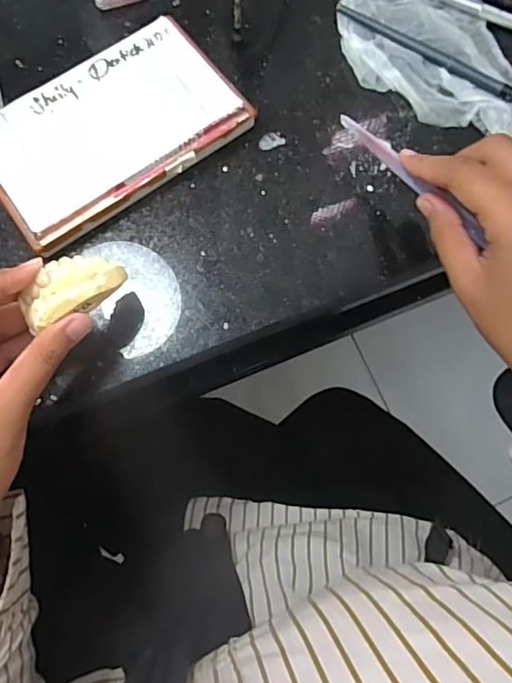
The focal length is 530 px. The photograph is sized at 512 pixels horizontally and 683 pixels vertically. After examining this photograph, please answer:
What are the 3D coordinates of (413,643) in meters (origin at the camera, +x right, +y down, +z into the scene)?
(0.060, 0.116, 0.219)

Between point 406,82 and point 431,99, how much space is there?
20 millimetres

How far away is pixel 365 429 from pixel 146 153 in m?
0.450

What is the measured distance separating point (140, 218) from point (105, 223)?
2.1 centimetres

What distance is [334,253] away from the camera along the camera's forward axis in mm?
306

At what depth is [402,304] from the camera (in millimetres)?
427

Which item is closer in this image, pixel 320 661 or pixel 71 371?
pixel 320 661

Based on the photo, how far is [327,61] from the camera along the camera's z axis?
337mm

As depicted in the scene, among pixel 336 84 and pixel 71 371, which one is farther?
pixel 336 84

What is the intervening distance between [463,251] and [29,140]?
0.247 meters

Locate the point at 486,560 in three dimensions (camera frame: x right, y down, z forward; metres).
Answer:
(0.184, 0.174, 0.453)

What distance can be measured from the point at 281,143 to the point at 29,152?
151 mm

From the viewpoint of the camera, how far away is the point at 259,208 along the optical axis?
31.1 centimetres

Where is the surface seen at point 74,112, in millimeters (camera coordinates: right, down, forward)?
(-109, -138, 301)

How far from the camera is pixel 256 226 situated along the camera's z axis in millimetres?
308

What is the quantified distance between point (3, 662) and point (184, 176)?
10.87 inches

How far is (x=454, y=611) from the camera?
22.8 cm

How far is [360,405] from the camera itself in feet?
2.144

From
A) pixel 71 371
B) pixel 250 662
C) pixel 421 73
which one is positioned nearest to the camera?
pixel 250 662

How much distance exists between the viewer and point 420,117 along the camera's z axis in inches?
12.91

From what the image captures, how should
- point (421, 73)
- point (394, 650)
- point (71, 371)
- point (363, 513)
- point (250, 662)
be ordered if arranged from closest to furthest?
1. point (394, 650)
2. point (250, 662)
3. point (71, 371)
4. point (421, 73)
5. point (363, 513)

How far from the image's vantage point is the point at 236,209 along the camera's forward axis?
310 millimetres

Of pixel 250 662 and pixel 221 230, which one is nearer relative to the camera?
pixel 250 662
